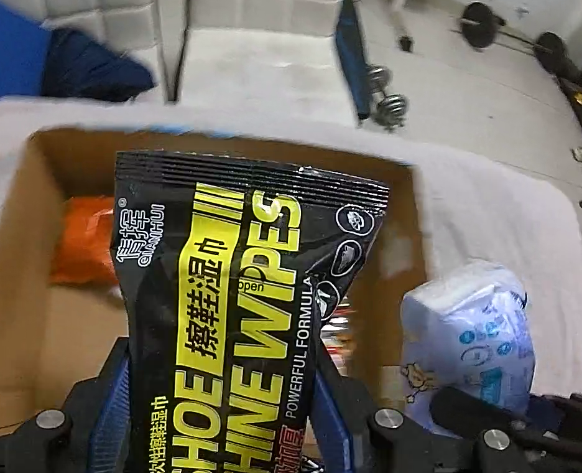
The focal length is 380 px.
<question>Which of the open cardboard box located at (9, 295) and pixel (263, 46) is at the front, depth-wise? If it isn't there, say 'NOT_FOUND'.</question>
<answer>the open cardboard box located at (9, 295)</answer>
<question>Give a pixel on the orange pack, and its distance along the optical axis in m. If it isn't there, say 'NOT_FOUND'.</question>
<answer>(83, 246), 0.279m</answer>
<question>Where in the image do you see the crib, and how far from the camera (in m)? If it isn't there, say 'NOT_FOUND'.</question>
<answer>NOT_FOUND</answer>
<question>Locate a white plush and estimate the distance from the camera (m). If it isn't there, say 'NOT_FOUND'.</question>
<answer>NOT_FOUND</answer>
